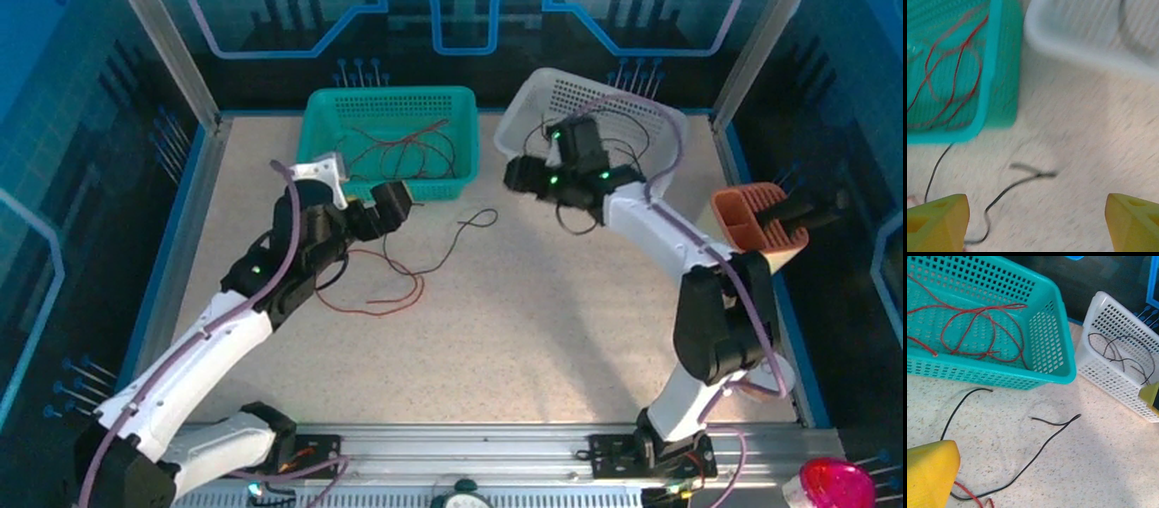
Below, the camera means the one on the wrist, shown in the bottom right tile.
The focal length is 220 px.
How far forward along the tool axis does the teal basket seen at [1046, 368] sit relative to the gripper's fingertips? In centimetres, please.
30.2 cm.
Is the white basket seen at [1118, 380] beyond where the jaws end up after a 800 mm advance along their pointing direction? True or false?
False.
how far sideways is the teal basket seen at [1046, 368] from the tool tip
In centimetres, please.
Left by 3.8 cm.
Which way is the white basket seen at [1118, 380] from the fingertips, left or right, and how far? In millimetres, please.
Right by 113 mm.
